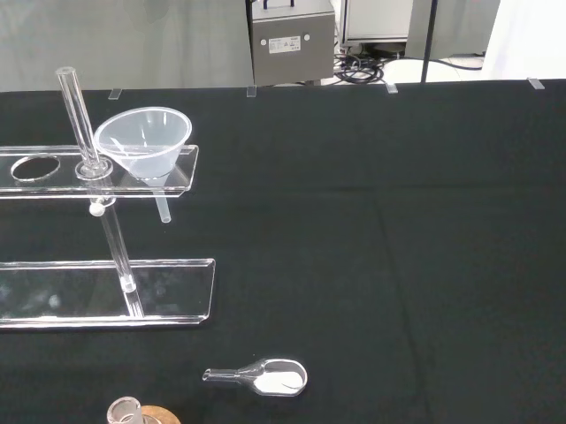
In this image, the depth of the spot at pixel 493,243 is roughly 72 cm.
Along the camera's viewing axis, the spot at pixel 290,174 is 84 cm out.
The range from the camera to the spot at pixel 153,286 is 66 cm.
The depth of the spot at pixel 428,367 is 57 cm.
